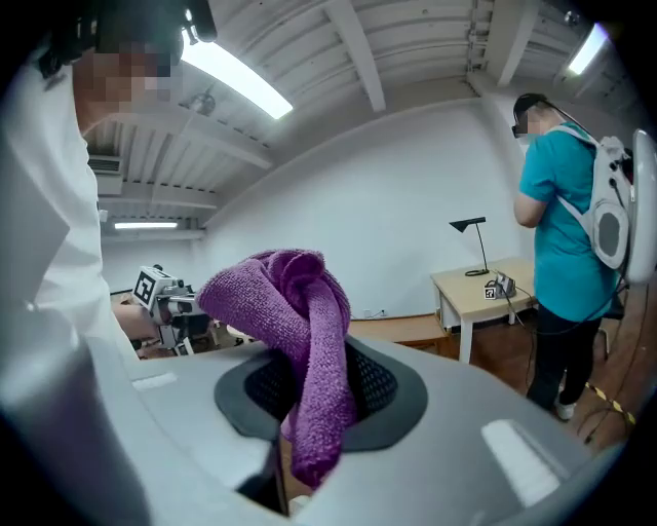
estimated depth of the spot at pixel x=229, y=192 - 232 cm
range to the spot at pixel x=350, y=203 - 159 cm
the spot at pixel x=243, y=252 distance from viewpoint - 244 cm
camera range gap the spot at pixel x=208, y=210 over the spot at pixel x=292, y=153 - 104 cm
